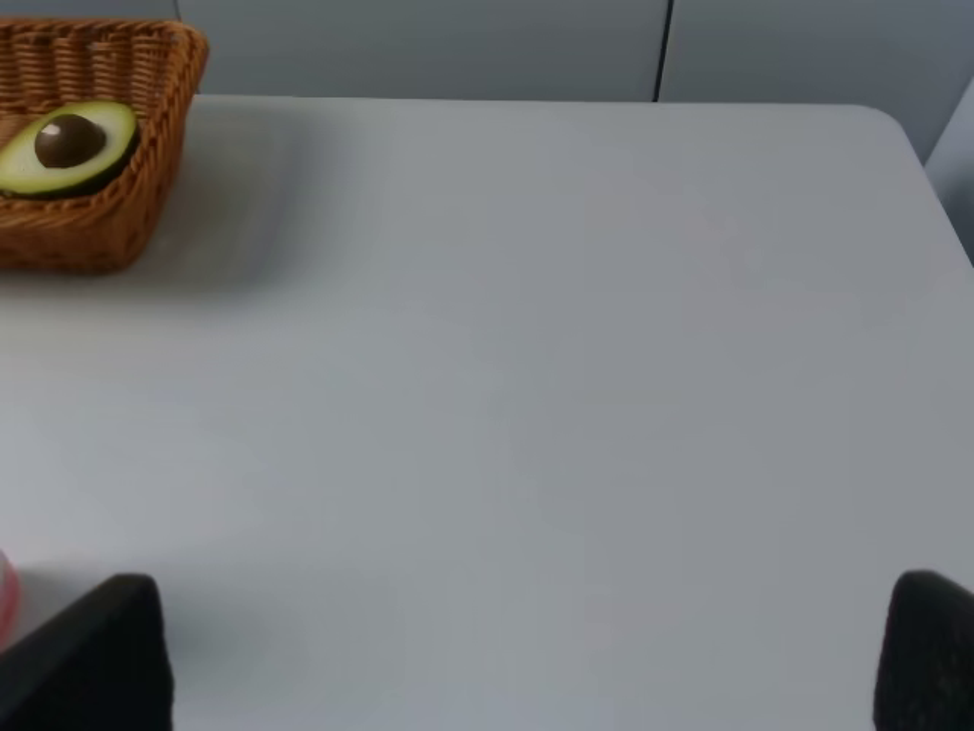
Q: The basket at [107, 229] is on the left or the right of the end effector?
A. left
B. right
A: A
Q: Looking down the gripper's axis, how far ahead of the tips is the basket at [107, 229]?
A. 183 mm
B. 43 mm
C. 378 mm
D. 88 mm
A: C
